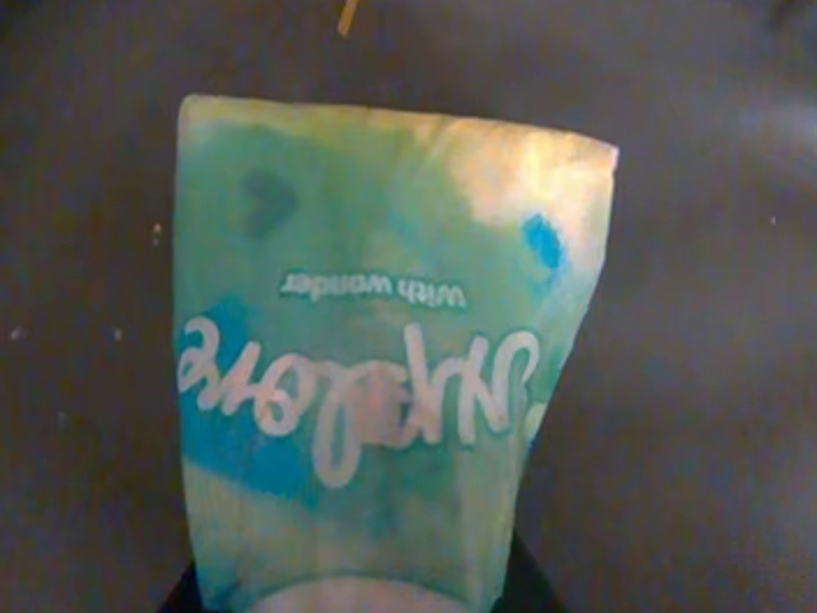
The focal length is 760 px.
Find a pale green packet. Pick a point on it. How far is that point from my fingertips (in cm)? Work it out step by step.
Where the fingertips would meet: at (362, 545), depth ≈ 9.5 cm
Pale green packet: at (391, 233), depth ≈ 6.9 cm
Forward = object depth - fingertip depth = 6.9 - 9.5 = -2.6 cm
Right of the fingertips ≈ 0.3 cm
Down from the fingertips ≈ -3.8 cm
Straight-line distance = sqrt(forward^2 + right^2 + down^2) = sqrt((-2.6)^2 + 0.3^2 + (-3.8)^2) = 4.6 cm
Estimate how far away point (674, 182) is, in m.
0.116
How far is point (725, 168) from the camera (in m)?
0.116
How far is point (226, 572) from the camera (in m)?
0.068
